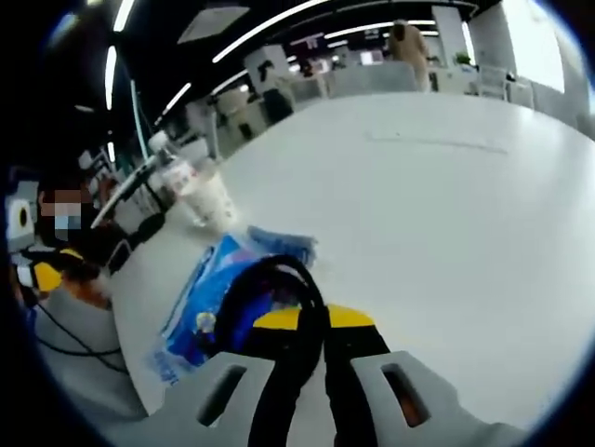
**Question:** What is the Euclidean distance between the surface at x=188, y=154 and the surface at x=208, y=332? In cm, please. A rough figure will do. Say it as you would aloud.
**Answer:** one hundred eighty-seven centimetres

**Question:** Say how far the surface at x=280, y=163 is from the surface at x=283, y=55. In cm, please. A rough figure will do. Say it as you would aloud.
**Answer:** three hundred eighty-three centimetres

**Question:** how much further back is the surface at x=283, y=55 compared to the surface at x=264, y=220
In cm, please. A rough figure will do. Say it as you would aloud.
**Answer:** two hundred fifty-two centimetres

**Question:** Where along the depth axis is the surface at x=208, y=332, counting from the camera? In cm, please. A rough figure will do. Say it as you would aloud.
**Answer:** thirteen centimetres

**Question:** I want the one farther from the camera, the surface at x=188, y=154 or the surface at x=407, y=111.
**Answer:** the surface at x=188, y=154

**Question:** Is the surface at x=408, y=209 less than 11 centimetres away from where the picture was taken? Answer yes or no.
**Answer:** no

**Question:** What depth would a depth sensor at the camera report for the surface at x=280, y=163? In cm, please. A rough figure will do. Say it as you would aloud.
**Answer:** forty centimetres

